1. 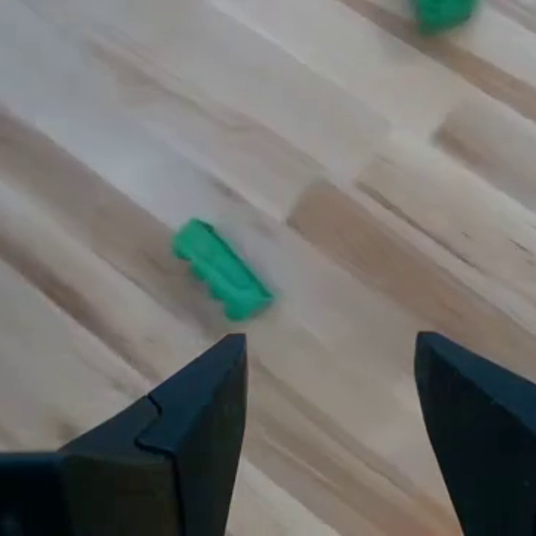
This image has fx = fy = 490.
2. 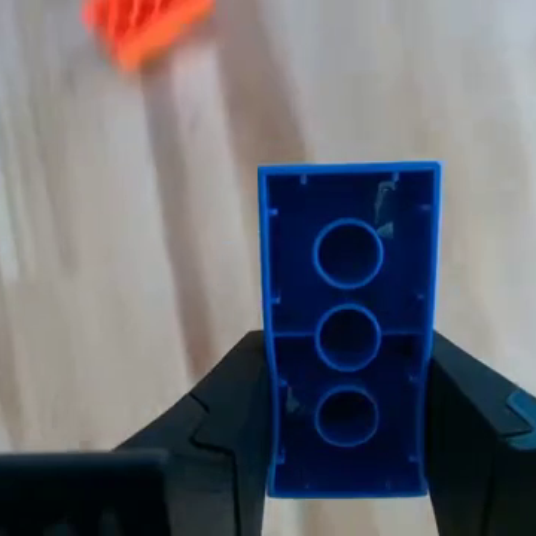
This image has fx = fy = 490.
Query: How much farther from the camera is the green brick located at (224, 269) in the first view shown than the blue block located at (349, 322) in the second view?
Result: 0.190 m
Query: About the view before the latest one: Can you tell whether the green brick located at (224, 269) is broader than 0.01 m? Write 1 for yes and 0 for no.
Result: 1
